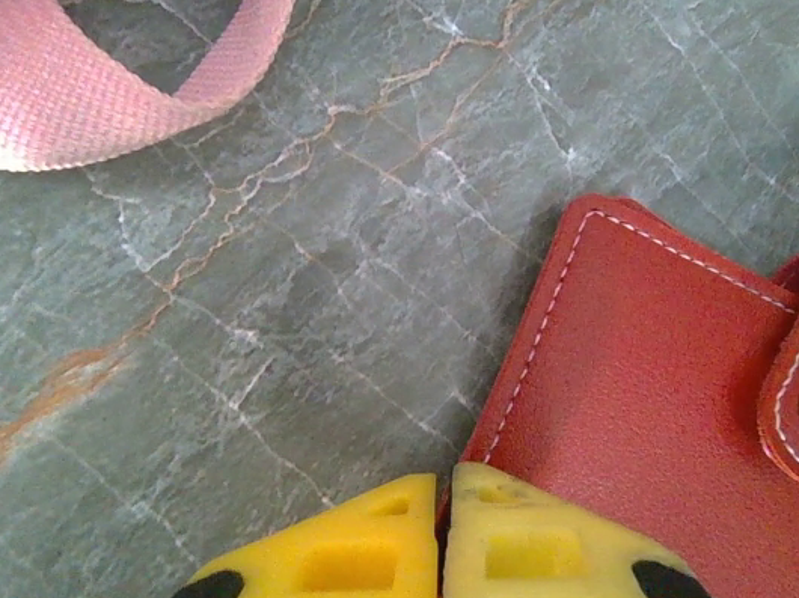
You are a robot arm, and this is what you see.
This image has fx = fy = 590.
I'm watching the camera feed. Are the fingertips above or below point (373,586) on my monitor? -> above
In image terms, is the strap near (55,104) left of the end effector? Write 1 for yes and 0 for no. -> 1
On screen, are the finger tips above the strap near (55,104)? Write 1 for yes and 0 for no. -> 0
